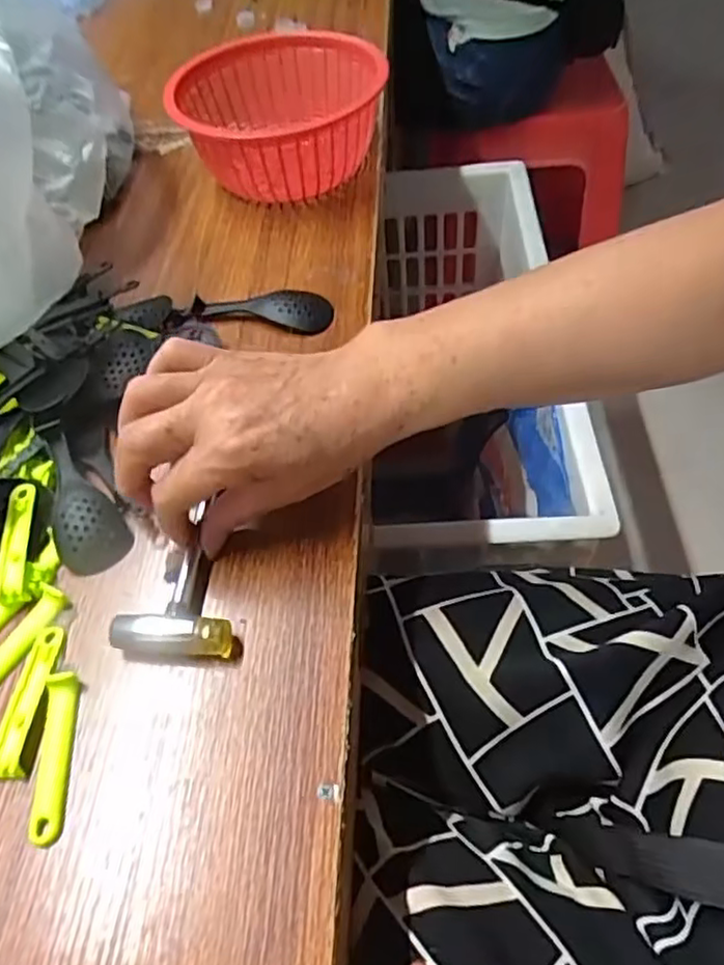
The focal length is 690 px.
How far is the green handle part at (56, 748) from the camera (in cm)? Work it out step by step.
Edge pixels: (66, 671), (42, 847)
Physical size ≈ 8.5 cm
Size in pixels = √((66 − 42)² + (847 − 671)²) = 178 px
Distance = focal length × physical size ÷ size in pixels = 690 × 8.5 ÷ 178 = 32.9 cm
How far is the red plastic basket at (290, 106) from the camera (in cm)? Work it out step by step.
Edge pixels: (163, 91), (384, 89)
Physical size ≈ 19.1 cm
Size in pixels = √((384 − 163)² + (91 − 89)²) = 221 px
Distance = focal length × physical size ÷ size in pixels = 690 × 19.1 ÷ 221 = 59.6 cm
